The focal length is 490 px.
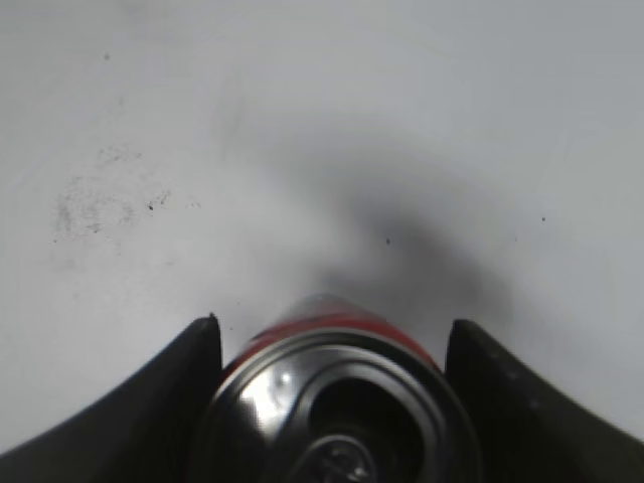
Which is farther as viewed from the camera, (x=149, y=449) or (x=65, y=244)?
(x=65, y=244)

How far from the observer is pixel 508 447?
8.5 centimetres

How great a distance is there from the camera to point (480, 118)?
24.0 cm

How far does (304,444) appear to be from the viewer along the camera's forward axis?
8.7 cm

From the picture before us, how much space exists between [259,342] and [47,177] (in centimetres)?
17.3

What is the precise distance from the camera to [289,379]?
0.297ft

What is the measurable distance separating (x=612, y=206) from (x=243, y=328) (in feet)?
0.61

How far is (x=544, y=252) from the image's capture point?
0.778ft

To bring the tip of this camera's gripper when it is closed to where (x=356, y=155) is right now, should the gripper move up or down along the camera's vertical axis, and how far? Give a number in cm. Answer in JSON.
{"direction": "up", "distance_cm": 6.7}

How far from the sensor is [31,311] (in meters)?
0.21

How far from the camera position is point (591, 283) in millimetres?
238

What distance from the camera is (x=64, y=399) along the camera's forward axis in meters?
0.21

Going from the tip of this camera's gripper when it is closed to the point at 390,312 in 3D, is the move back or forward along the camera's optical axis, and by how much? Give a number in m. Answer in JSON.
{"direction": "forward", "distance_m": 0.109}

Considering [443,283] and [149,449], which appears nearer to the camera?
[149,449]

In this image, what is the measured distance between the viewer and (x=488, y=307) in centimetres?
23.3

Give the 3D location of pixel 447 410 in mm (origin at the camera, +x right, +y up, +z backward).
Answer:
(22, -33, -91)

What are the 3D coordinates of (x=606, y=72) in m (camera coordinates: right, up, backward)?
(0.139, 0.076, -0.246)

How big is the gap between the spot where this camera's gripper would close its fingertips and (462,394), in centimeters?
3.1

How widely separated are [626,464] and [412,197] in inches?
6.89

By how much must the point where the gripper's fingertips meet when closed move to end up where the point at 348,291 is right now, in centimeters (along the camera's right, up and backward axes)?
(0.9, 0.3, -10.8)

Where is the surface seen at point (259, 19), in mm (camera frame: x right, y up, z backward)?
(-31, 98, -234)

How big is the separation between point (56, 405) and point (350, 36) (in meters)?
0.21

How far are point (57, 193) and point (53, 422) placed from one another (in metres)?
0.10

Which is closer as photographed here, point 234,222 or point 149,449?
point 149,449
